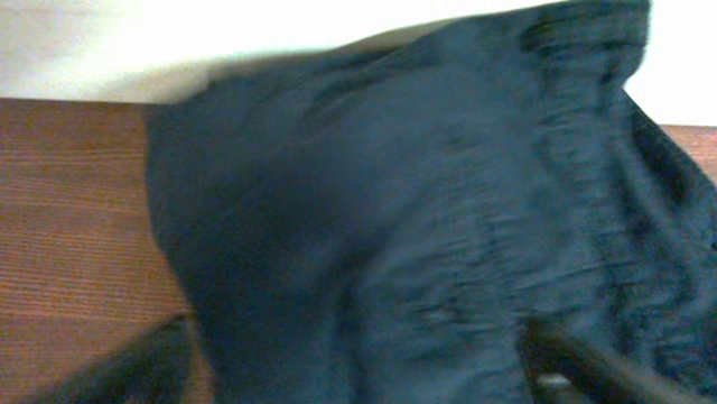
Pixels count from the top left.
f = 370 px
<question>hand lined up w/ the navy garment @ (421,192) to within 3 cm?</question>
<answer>no</answer>
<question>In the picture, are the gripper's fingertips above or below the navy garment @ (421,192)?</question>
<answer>below</answer>
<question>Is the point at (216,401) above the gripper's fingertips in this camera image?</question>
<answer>no</answer>
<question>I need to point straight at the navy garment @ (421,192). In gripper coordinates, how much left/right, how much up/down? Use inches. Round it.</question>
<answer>2 to the right, 1 down</answer>
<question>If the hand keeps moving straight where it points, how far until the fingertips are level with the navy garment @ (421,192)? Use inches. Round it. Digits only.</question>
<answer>6</answer>
